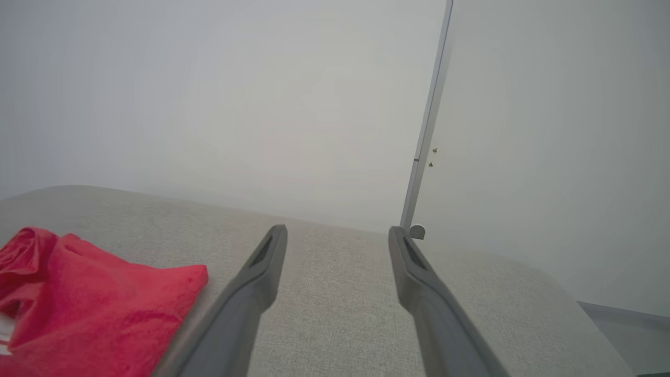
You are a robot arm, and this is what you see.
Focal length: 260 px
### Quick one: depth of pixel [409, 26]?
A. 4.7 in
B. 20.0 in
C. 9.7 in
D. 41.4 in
B.

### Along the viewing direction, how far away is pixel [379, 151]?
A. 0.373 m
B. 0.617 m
B.

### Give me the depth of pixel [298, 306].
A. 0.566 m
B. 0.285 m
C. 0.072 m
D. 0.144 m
B.

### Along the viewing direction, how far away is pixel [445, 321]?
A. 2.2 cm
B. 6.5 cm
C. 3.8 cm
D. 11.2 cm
B.

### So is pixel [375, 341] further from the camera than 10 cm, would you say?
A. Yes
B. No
A.

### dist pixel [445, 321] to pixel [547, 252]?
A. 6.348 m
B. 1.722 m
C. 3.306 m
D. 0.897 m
D.

